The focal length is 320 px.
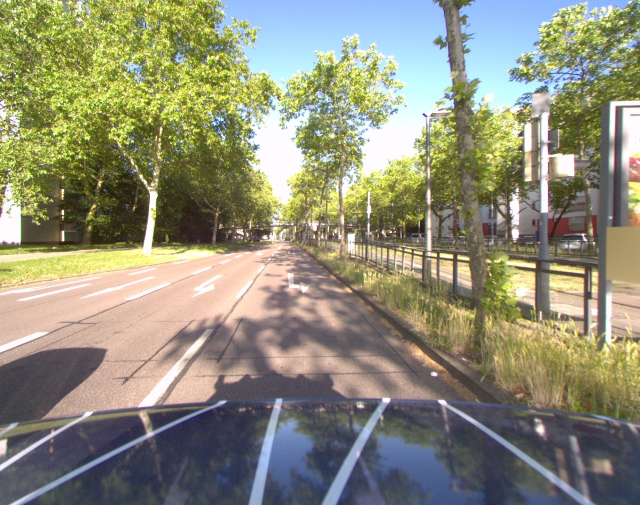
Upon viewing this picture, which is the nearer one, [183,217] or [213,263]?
[213,263]

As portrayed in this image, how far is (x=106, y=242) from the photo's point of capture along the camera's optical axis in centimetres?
3300

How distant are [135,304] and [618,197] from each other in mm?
9297

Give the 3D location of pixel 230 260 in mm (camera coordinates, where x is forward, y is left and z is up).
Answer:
(23002, 6931, -588)

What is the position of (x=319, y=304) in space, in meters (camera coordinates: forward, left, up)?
(7.84, 0.11, -1.27)

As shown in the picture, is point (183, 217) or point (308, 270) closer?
point (308, 270)

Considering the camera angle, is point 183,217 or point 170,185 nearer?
point 170,185

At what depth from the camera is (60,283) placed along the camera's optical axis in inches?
449

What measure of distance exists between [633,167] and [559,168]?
2.73 m

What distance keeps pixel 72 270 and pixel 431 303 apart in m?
15.3

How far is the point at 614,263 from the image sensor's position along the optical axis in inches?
144

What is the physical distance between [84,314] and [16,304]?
113 inches

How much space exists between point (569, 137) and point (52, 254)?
112 ft

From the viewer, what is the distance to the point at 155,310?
23.8 ft

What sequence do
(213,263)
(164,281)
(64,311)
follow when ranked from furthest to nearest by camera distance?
(213,263) → (164,281) → (64,311)

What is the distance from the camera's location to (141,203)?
129ft

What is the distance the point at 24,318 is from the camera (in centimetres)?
642

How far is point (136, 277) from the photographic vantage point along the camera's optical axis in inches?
532

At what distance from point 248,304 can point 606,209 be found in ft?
22.0

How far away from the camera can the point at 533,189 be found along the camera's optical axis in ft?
20.5

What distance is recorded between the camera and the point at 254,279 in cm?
1250

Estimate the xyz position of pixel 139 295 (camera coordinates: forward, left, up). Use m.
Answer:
(9.23, 5.68, -1.34)

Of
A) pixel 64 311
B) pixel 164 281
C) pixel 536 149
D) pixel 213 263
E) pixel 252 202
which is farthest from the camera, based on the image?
pixel 252 202
